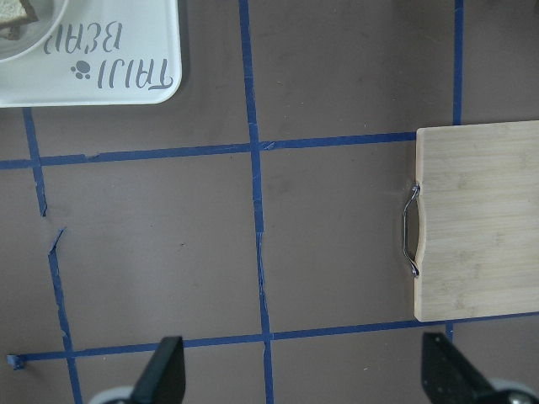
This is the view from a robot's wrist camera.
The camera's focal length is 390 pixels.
Q: Looking at the image, how far left or right of the fingertips is the plate at pixel 36,29? Use cm. No need to be exact. Number only. Positive means right.
A: -26
Q: Suppose you drive the end effector forward by 20 centimeters. Would you still come up short of the plate at pixel 36,29? Answer yes or no.
A: Yes.
